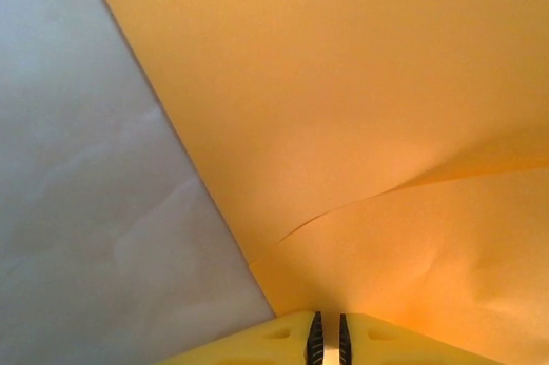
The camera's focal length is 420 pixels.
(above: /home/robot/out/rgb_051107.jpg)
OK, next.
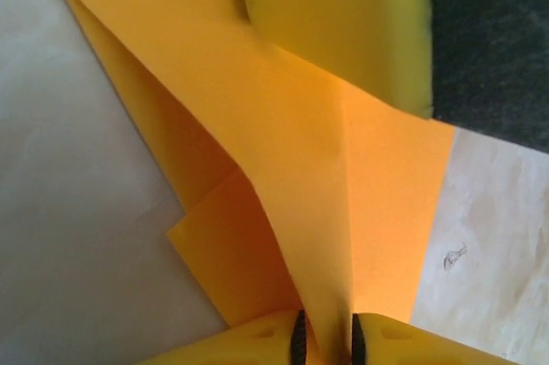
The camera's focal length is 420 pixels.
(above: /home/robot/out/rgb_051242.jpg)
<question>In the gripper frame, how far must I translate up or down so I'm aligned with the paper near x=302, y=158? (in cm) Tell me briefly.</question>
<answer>Move 3.8cm up.</answer>
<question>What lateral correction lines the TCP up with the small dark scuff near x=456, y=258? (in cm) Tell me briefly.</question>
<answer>Something like 4.4cm right.</answer>
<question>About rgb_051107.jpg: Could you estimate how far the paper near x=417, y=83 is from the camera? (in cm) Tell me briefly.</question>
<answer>8.8cm or so.</answer>
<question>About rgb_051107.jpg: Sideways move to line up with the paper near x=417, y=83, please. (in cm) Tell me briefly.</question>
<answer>1.9cm right, approximately.</answer>
